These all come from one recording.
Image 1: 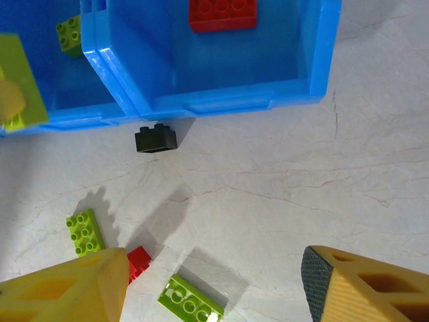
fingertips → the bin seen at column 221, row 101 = 14.9 centimetres.
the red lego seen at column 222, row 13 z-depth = 24.6 centimetres.
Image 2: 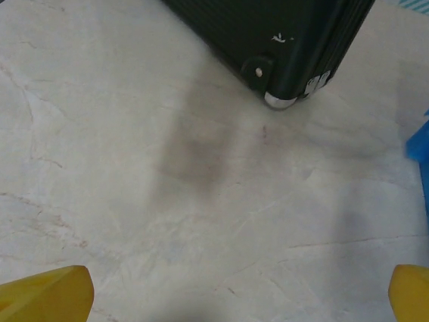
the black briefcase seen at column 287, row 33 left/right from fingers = Right by 2.7 centimetres.
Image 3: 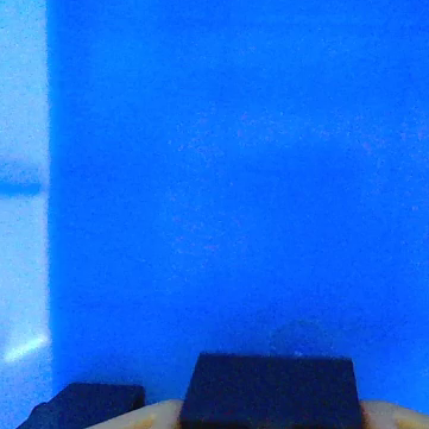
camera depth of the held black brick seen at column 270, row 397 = 7.9 centimetres.
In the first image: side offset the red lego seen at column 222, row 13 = Right by 0.8 centimetres.
